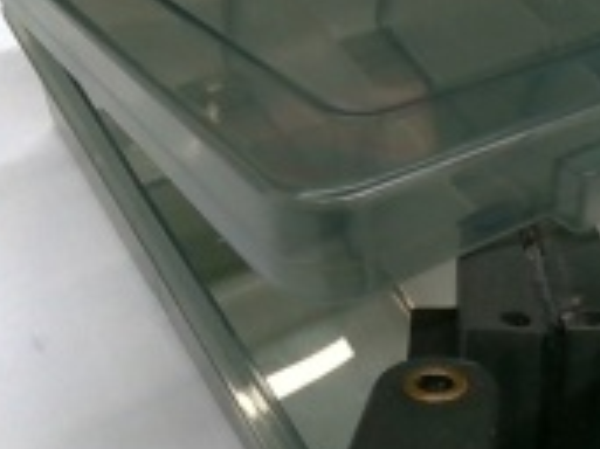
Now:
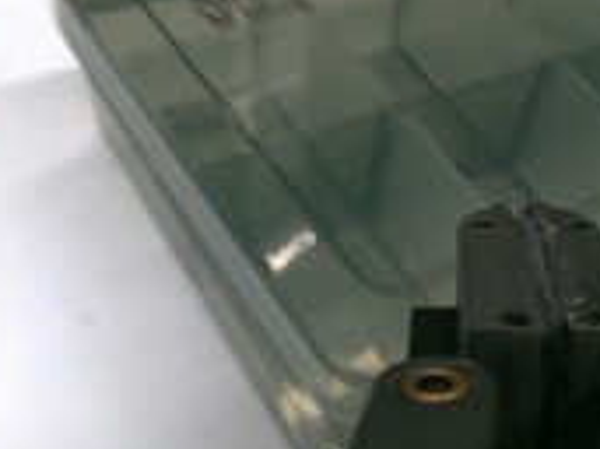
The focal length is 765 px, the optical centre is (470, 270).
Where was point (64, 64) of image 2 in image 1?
[8, 48]
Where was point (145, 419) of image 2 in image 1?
out of view
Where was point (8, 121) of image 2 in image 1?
out of view
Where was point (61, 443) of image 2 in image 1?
out of view
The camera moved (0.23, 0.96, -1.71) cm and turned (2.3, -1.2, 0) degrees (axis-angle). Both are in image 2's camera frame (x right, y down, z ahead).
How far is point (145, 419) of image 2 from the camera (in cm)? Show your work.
Match in image 1: out of view, so can't triangulate
Depth: about 15.9 cm
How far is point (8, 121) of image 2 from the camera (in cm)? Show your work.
Match in image 1: out of view, so can't triangulate
Depth: about 19.8 cm
